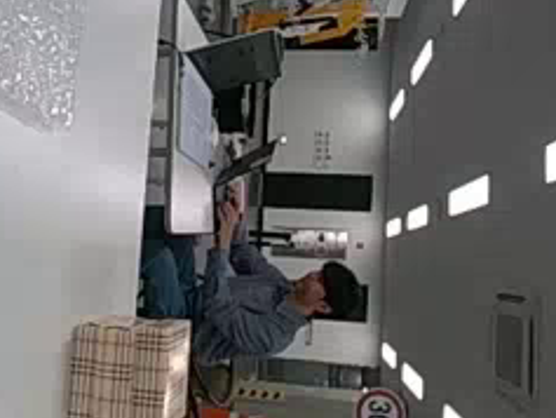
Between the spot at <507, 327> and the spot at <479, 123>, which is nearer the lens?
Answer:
the spot at <507, 327>
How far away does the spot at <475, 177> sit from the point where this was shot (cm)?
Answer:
500 cm
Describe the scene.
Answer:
The picture is turned on its side and shows an indoor workspace with white walls, a grey ceiling and bright rectangular lights. A dark-haired person in a blue-grey shirt sits at a desk using a laptop. A pale tabletop is in the foreground, and yellow equipment stands in the background.
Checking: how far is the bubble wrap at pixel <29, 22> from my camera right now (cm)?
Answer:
32 cm
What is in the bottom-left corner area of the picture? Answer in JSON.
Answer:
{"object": "beige plaid box-like item"}
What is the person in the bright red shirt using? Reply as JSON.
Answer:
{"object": "laptop", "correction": "the person's shirt is blue-grey, not bright red"}
